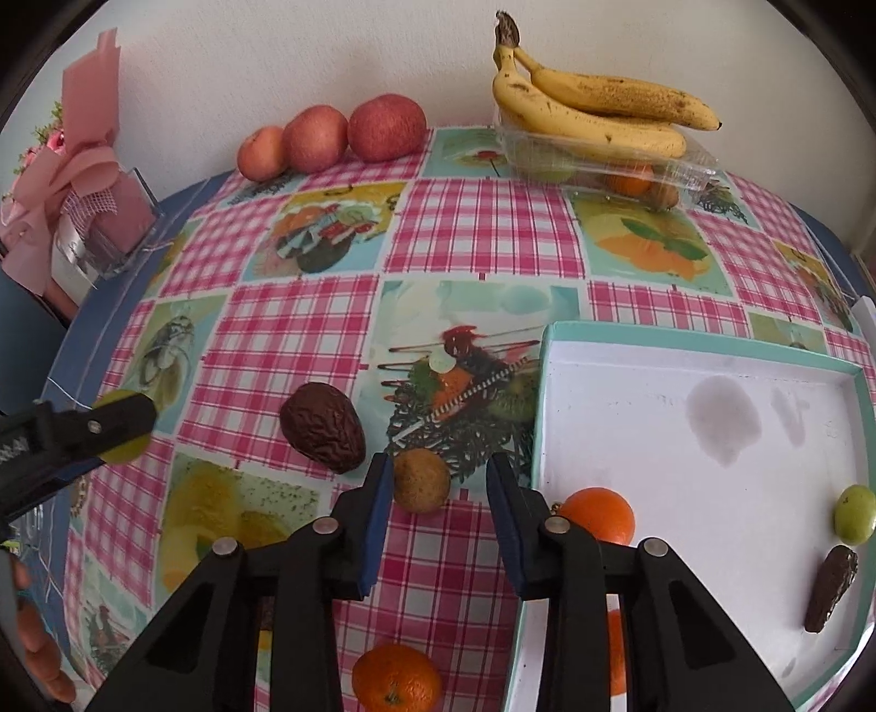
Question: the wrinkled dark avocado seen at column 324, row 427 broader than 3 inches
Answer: No.

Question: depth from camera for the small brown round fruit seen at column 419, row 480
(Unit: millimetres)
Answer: ~123 millimetres.

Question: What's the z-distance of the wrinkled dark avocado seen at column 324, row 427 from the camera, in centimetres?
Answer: ~13.2 centimetres.

